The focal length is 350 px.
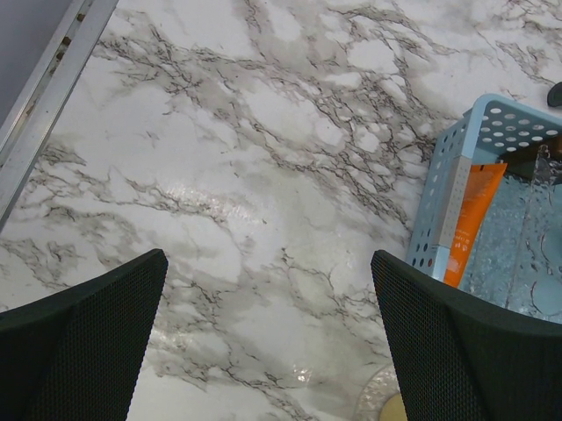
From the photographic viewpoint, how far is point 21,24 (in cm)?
32.5

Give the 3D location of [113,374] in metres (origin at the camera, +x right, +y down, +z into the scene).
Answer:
(-0.053, 0.049, 0.106)

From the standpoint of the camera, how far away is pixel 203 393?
0.317m

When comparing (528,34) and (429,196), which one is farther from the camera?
(528,34)

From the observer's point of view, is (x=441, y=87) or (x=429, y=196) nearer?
(x=429, y=196)

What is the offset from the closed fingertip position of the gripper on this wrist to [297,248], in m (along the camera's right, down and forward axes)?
(0.020, 0.015, 0.194)

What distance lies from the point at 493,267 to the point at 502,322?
0.351m

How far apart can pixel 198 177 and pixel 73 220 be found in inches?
4.79

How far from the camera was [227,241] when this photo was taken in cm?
33.5

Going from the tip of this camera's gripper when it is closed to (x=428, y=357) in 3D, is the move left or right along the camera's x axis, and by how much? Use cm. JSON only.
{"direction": "right", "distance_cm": 4.6}

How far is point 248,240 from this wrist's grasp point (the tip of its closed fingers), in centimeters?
19.0

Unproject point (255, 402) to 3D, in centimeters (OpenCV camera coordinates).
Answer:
(-2.7, 17.7, 32.2)

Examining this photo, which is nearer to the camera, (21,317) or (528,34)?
(21,317)

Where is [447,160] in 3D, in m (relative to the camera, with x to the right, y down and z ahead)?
(0.158, -0.053, 0.331)

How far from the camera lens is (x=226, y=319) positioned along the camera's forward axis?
327 millimetres

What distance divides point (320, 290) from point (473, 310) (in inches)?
10.48

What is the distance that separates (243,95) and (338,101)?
3.96 inches

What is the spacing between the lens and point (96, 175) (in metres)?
0.324

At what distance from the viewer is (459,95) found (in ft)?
1.273

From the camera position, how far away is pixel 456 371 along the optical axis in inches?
3.07

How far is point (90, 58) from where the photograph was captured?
1.097 ft

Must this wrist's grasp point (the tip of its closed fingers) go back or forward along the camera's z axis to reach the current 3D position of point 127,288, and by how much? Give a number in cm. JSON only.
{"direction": "back", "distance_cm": 3.4}

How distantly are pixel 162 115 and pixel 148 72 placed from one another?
47mm

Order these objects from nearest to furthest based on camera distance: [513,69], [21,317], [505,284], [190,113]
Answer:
[21,317] → [190,113] → [505,284] → [513,69]

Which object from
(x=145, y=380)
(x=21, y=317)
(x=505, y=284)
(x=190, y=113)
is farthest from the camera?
(x=505, y=284)

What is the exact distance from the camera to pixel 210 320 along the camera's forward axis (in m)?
0.325

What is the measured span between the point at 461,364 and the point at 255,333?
0.274 meters
